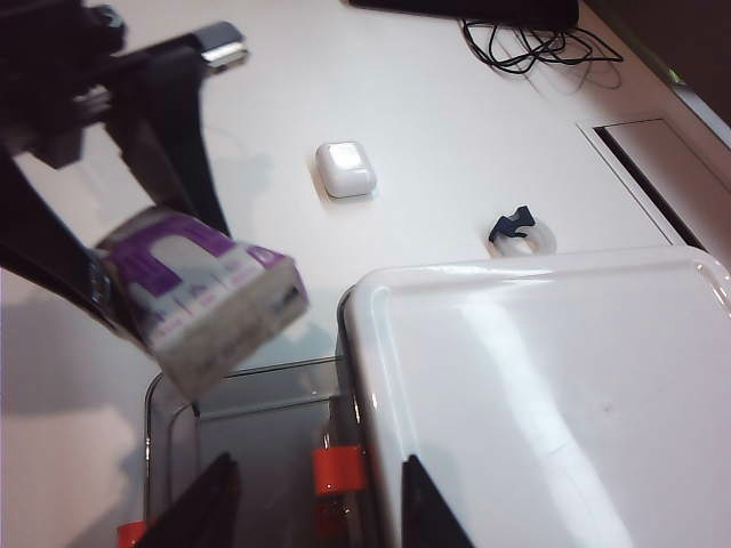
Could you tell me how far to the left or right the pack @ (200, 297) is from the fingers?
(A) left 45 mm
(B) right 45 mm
A
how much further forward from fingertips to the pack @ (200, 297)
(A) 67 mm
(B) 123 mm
A
